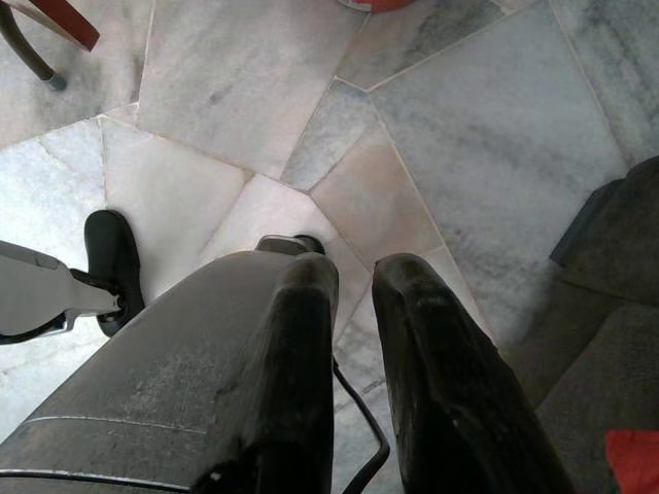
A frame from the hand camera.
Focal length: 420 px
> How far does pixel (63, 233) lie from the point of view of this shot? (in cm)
63.6 cm
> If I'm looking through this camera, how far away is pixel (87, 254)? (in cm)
63.8 cm
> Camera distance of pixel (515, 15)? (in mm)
599 mm
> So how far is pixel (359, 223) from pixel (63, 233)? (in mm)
458 mm
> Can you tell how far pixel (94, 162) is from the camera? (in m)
0.623 m
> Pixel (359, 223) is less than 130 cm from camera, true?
yes
